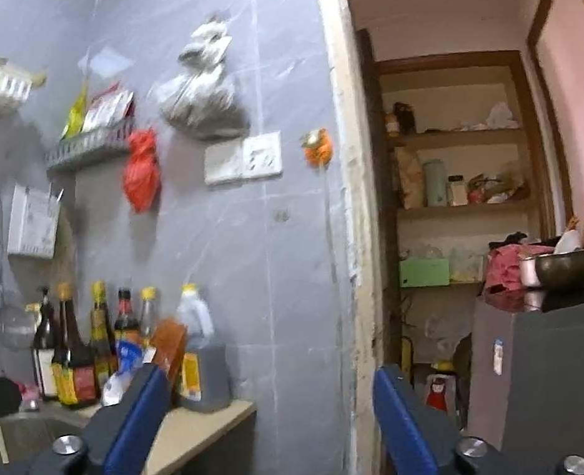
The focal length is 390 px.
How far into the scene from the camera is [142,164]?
31.90 inches

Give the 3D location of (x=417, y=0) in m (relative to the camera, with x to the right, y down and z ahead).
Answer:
(0.708, -1.312, 1.751)

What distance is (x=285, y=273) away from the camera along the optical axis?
0.755 m

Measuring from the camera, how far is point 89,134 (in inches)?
31.84

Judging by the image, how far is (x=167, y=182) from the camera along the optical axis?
2.826 feet

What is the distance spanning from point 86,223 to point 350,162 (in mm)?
717

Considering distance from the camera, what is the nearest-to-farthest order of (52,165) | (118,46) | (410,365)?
(52,165) < (118,46) < (410,365)

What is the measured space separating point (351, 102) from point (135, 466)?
75.7cm

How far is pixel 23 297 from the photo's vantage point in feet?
2.539

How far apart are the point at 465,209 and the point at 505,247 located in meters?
0.382

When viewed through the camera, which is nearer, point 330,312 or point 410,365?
point 330,312

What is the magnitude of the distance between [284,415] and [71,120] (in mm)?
890

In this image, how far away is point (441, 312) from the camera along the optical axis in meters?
1.819

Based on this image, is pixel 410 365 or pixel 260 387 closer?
pixel 260 387

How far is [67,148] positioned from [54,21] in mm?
471

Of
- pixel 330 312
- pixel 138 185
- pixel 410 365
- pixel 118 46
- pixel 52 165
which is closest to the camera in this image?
pixel 330 312

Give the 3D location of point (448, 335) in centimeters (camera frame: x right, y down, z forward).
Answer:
(79.6, 47.6, 177.7)

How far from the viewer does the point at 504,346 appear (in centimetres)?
96.2

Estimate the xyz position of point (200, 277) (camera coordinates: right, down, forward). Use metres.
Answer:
(-0.198, 0.085, 0.816)

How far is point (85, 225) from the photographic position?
0.952m

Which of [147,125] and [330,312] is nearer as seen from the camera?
[330,312]

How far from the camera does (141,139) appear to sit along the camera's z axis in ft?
2.723

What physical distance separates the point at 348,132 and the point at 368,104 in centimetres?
13.7
